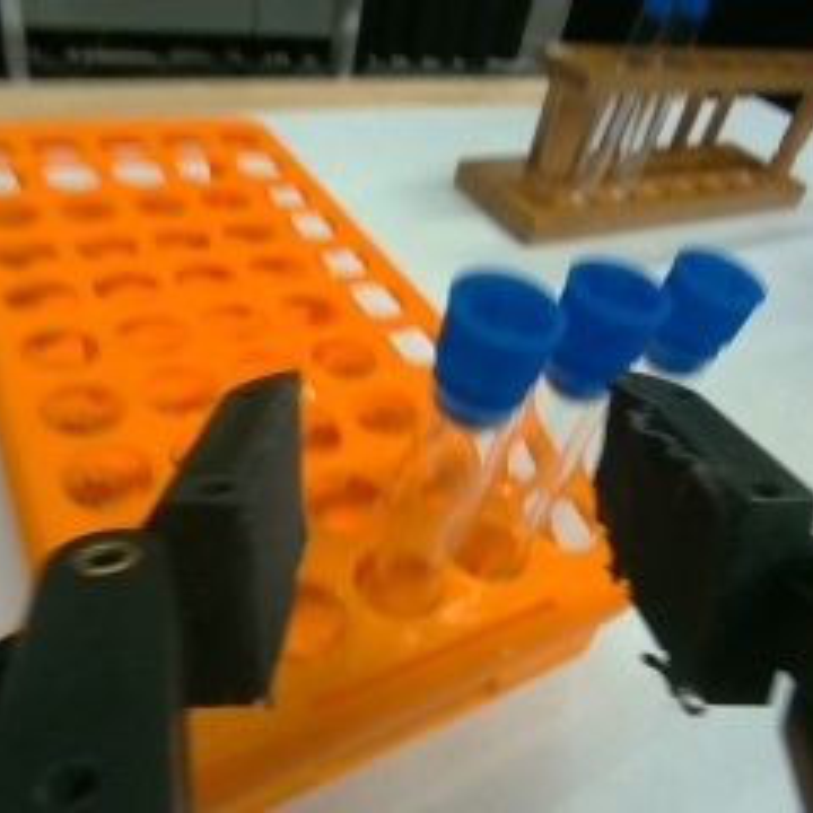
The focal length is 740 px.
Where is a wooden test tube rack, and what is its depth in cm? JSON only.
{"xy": [702, 177], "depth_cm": 44.9}
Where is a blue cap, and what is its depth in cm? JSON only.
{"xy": [503, 323], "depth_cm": 10.4}
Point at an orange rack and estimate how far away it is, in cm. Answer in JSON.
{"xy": [167, 272], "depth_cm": 21.2}
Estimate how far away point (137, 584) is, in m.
0.067
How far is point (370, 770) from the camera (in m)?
0.168
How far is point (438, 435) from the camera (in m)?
0.117
